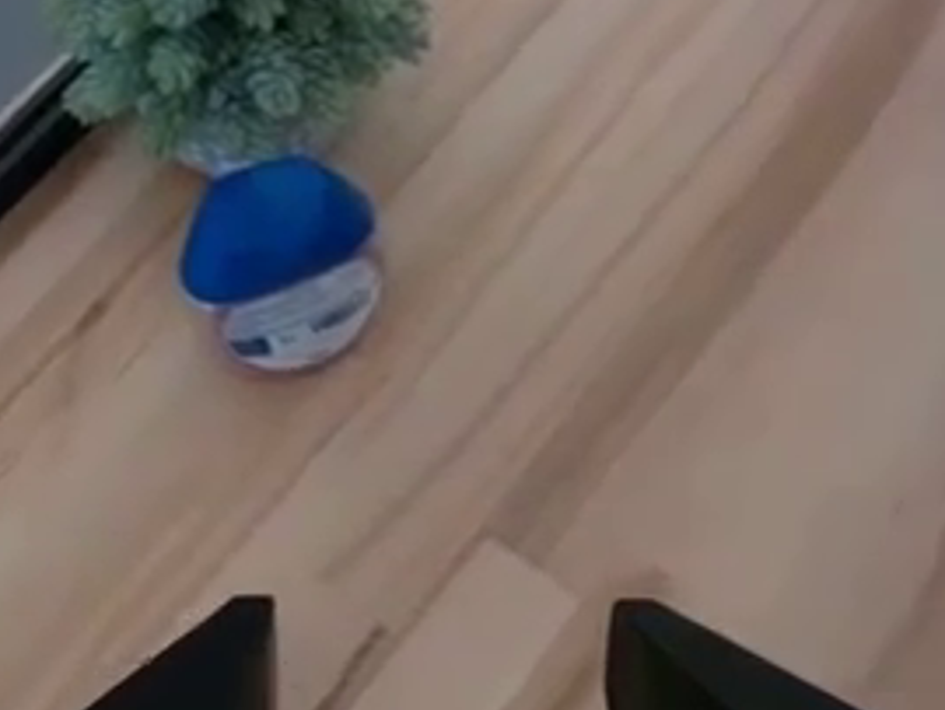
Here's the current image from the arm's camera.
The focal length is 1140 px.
Q1. Ignore everything else; how wide is the blue bottle seen at (281, 264), in cm?
A1. 6.8 cm

Q2. How far into the scene is the blue bottle seen at (281, 264), counting from the camera, in cm?
A2. 38.1 cm

Q3. how far between the plant seen at (243, 5) and the blue bottle seen at (281, 264)
(Unit: cm)
A3. 9.0 cm

